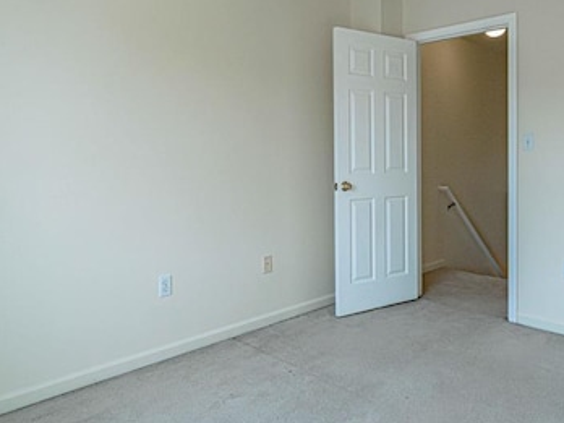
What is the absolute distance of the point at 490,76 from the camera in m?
5.26

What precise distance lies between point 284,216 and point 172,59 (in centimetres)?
128

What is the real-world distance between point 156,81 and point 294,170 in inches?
45.4

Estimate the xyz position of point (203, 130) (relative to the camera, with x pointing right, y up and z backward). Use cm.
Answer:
(-46, 49, -291)

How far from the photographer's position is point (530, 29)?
9.55 feet

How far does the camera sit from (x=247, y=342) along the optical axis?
10.0 ft

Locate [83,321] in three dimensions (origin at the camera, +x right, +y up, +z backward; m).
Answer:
(-0.96, -0.53, -2.57)

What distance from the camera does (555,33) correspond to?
9.20 feet

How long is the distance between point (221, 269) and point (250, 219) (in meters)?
0.37

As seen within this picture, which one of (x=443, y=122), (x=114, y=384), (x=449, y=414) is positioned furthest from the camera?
(x=443, y=122)

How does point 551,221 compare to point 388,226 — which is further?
point 388,226

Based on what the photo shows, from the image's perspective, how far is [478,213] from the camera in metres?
5.46

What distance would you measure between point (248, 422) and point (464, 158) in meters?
3.92

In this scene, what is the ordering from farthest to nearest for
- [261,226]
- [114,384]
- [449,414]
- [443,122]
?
1. [443,122]
2. [261,226]
3. [114,384]
4. [449,414]

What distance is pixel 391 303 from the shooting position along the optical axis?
3668 millimetres

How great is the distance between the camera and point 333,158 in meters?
3.62

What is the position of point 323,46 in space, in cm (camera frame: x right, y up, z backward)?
(32, 125, -351)

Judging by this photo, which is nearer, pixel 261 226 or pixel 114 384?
pixel 114 384

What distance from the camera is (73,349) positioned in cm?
256

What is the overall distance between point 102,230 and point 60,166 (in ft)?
1.26

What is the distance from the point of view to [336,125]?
10.8 feet

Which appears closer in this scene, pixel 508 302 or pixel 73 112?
pixel 73 112

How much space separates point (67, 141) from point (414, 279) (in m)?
2.62
